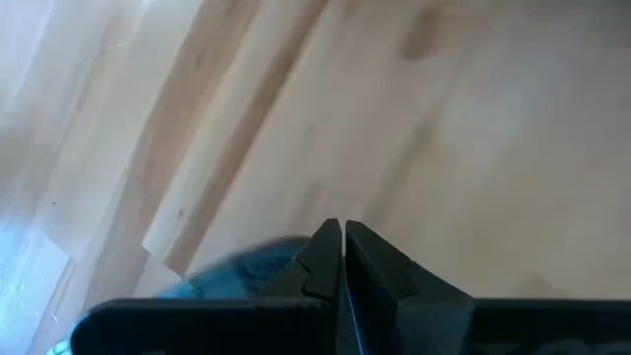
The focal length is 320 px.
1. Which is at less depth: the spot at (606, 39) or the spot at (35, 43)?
The spot at (606, 39) is closer.
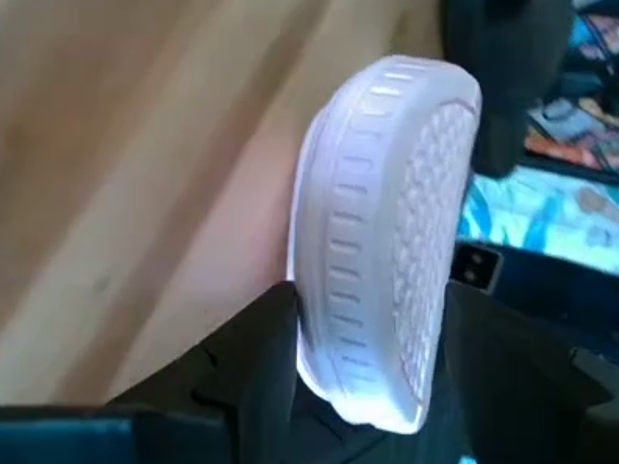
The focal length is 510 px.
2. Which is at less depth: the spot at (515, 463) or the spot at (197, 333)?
The spot at (515, 463) is closer.
